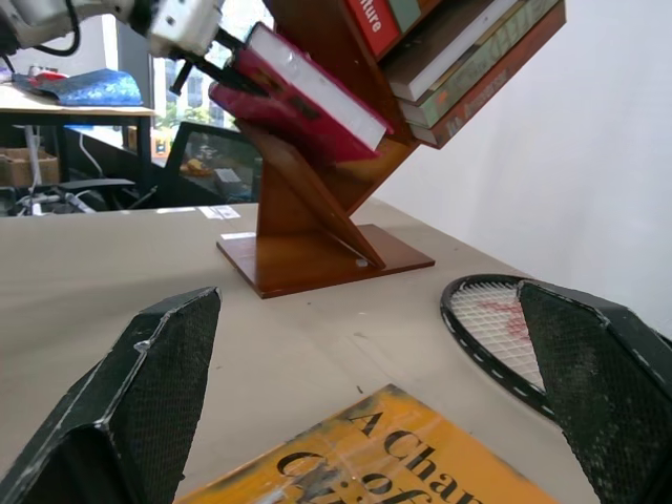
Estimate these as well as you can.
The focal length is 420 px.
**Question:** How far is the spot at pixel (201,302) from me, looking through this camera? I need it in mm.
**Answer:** 91

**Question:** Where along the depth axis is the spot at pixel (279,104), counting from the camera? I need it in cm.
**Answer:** 43.6

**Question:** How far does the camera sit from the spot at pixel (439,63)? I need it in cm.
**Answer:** 45.2

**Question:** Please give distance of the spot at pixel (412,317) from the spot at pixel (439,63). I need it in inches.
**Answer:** 11.4

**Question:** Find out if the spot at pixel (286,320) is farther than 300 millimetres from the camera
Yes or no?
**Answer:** yes

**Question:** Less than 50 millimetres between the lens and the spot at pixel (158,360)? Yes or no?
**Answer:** no

